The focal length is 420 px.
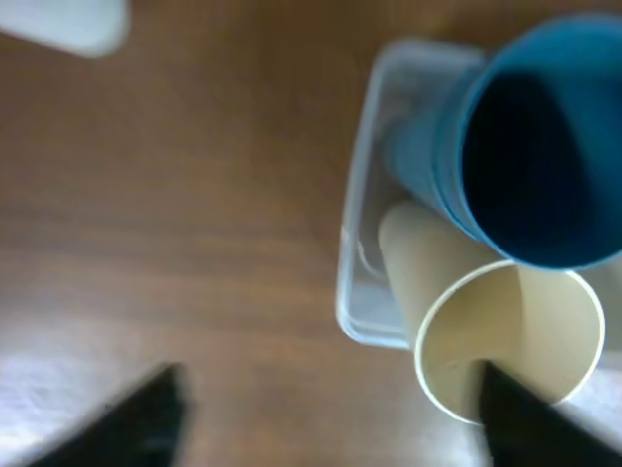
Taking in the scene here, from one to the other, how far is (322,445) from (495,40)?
15.34 inches

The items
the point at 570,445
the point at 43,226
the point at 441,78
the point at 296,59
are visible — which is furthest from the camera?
the point at 43,226

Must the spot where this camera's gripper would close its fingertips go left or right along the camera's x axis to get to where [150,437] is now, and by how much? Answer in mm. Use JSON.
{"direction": "left", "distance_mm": 32}

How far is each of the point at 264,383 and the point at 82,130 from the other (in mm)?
264

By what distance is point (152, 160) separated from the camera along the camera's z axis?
1.145 feet

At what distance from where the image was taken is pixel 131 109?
342 millimetres

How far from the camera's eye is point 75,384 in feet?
1.26

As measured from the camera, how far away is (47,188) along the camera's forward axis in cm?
35.3

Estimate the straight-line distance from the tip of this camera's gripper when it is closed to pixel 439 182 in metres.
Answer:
0.11

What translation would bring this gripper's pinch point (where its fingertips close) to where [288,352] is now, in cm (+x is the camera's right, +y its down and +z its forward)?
(-2.4, 7.3, 28.6)

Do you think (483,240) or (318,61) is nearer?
(483,240)

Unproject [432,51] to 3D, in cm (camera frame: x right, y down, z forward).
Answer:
(7.1, -10.6, 24.1)

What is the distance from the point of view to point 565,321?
0.20m

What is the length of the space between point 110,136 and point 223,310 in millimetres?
170

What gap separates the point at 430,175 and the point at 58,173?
306 mm

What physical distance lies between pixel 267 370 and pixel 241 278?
0.09 m

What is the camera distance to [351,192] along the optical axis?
25.8 centimetres

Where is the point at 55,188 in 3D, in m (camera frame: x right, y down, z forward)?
(-0.209, -0.037, 0.353)

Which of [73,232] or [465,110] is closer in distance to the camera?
[465,110]

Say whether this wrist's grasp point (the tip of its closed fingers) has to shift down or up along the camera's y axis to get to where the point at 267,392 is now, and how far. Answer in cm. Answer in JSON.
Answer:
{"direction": "down", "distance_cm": 11.2}

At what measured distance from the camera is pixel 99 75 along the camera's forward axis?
337 mm

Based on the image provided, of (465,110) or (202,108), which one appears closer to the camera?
(465,110)

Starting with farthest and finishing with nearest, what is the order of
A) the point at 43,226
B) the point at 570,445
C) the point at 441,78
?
the point at 43,226 → the point at 441,78 → the point at 570,445

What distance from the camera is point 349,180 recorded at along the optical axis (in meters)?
0.35

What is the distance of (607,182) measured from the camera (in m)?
0.17

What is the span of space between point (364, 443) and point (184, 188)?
0.29m

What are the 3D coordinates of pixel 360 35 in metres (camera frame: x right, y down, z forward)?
(0.040, -0.157, 0.331)
